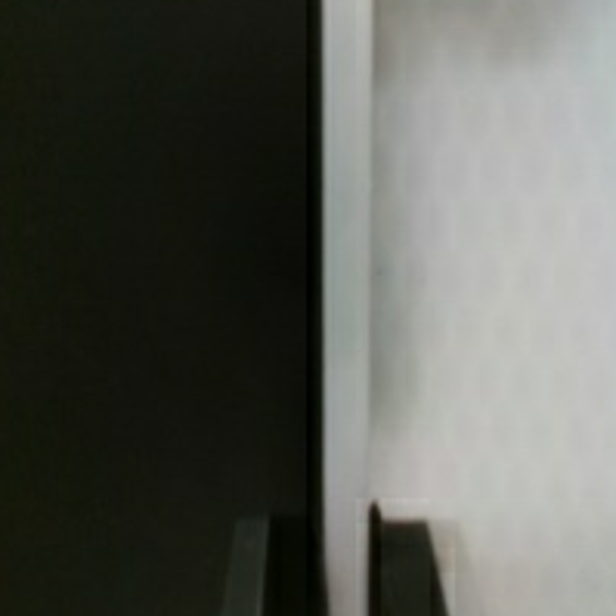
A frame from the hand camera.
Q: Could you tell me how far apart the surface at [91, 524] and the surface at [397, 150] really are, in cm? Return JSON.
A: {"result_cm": 8.2}
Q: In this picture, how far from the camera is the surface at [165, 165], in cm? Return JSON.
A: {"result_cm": 9.9}
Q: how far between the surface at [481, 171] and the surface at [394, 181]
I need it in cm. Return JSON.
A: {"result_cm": 1.6}
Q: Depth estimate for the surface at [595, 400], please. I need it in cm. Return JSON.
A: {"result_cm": 9.4}
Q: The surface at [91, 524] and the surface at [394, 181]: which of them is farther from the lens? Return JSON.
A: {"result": "surface at [91, 524]"}
